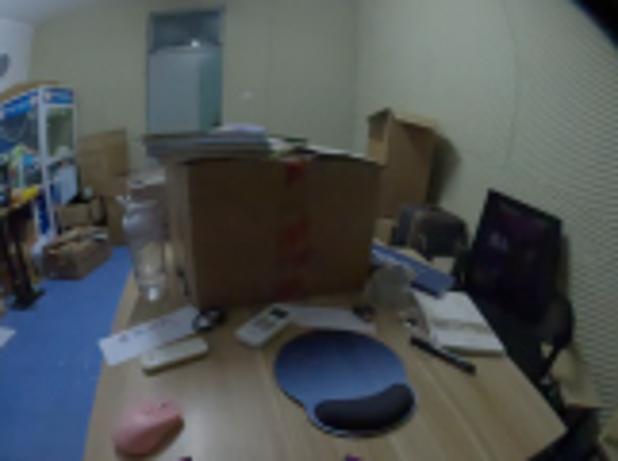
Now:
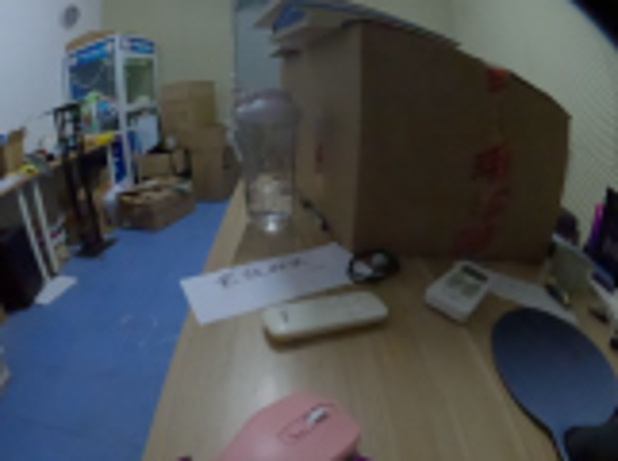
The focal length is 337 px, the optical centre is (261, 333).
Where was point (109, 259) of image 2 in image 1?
[40, 309]
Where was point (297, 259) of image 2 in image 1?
[165, 319]
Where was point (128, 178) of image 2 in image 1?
[52, 230]
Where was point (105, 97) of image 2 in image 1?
[30, 151]
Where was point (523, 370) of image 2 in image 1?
[294, 372]
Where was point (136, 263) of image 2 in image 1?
[64, 311]
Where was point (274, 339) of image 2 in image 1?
[146, 370]
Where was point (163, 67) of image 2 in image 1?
[81, 115]
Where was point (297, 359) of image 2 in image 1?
[157, 380]
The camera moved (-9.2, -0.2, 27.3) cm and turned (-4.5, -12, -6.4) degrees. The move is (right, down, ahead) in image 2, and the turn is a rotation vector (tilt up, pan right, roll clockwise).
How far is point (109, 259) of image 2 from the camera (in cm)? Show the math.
Match in image 1: (40, 309)
Lens distortion: too large to triangulate
Depth ≈ 208.4 cm
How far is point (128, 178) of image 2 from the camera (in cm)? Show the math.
Match in image 1: (52, 230)
Lens distortion: too large to triangulate
Depth ≈ 266.3 cm
